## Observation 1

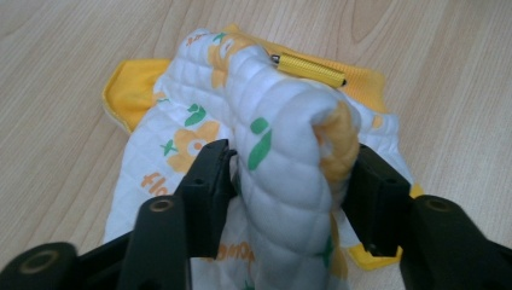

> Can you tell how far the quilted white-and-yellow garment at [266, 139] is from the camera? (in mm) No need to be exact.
68 mm
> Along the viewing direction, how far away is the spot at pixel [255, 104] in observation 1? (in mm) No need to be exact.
76 mm
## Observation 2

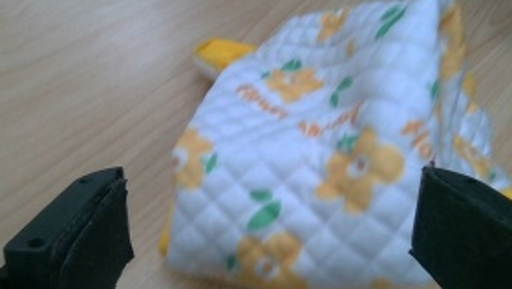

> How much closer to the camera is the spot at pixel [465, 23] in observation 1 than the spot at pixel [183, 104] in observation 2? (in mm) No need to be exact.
65 mm
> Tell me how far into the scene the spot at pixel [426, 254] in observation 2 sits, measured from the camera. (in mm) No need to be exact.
93 mm
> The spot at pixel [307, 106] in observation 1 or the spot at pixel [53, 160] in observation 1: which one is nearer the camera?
The spot at pixel [307, 106] in observation 1
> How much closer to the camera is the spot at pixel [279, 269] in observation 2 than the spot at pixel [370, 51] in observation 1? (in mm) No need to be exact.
33 mm
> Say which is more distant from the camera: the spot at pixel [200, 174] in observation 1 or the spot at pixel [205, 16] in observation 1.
The spot at pixel [205, 16] in observation 1
